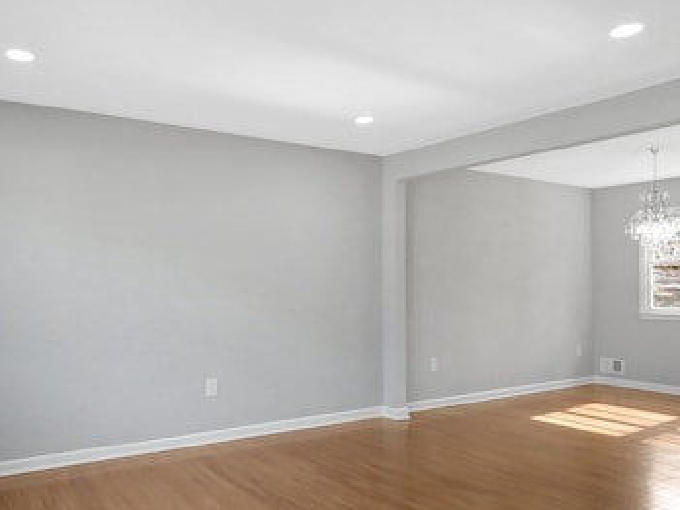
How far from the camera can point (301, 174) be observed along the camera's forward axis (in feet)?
16.8

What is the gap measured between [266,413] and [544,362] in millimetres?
3850

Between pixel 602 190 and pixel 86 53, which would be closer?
pixel 86 53

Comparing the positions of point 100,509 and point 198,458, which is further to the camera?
point 198,458

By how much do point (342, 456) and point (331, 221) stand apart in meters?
2.08

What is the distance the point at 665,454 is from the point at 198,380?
11.6 feet

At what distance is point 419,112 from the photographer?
14.1ft

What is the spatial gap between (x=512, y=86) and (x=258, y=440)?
10.3 feet

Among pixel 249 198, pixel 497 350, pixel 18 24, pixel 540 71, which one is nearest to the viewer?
pixel 18 24

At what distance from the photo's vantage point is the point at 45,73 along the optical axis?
327 cm

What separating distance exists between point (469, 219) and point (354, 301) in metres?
1.81

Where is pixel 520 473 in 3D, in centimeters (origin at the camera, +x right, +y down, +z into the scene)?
(119, 147, 395)

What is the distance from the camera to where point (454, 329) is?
246 inches

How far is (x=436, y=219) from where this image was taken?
6174 millimetres

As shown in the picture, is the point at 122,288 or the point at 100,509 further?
the point at 122,288

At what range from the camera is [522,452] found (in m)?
4.47

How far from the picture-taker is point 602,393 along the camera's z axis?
6.98 m

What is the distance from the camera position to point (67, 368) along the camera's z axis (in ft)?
12.5

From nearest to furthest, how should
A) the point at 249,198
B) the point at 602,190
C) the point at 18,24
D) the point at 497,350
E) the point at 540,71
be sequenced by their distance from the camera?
the point at 18,24 → the point at 540,71 → the point at 249,198 → the point at 497,350 → the point at 602,190

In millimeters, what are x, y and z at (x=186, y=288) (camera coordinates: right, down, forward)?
(-1193, 259, 4378)

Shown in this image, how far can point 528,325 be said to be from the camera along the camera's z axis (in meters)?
7.02

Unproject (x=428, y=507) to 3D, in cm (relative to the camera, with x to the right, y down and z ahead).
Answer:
(49, 143, 330)

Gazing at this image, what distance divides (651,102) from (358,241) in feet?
8.31
